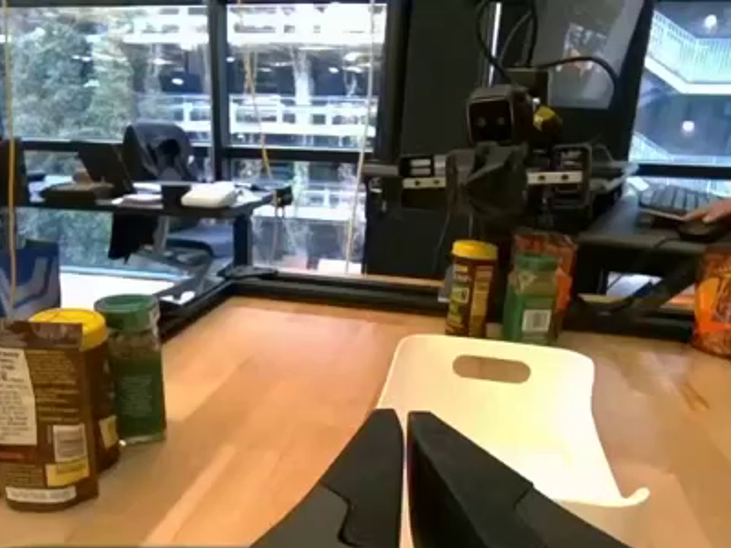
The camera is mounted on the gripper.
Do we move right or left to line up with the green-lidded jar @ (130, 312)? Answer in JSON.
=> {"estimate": "left"}
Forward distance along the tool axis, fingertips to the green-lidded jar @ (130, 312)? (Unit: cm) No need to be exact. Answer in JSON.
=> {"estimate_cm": 30}
